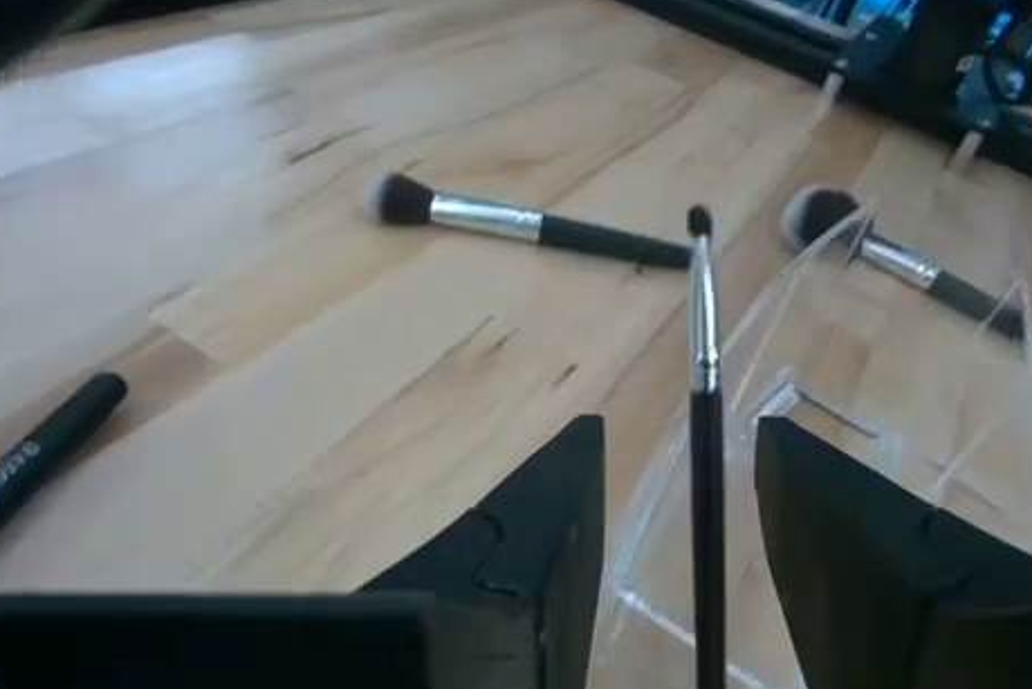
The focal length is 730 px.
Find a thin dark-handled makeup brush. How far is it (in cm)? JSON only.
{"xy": [407, 205], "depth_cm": 30.4}
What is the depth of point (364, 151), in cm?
34.4
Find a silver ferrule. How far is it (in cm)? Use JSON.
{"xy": [463, 214], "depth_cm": 31.3}
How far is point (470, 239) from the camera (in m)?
0.313
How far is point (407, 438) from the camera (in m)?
0.226
